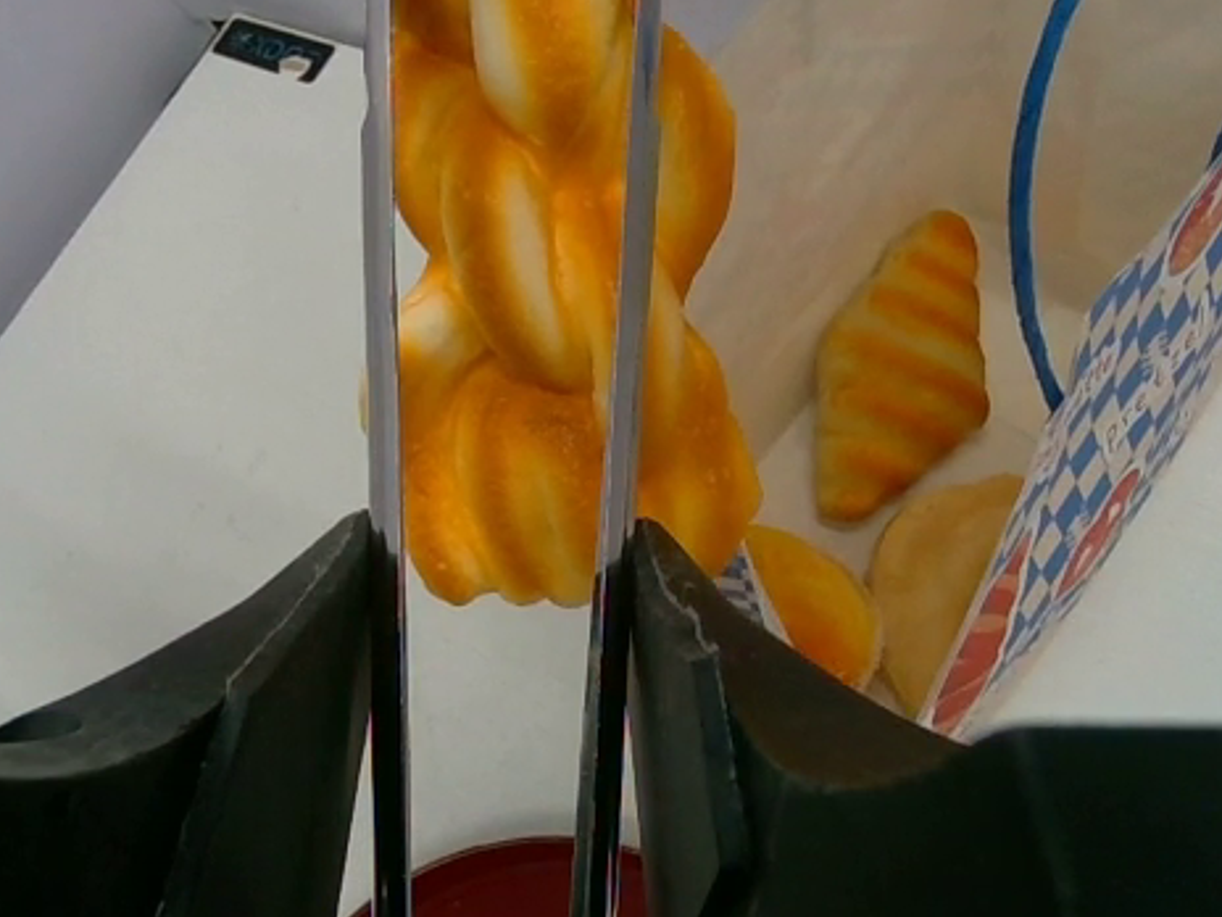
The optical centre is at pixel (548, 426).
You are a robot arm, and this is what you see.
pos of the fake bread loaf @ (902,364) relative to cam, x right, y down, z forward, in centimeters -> [15.8, -2.8, 46.0]
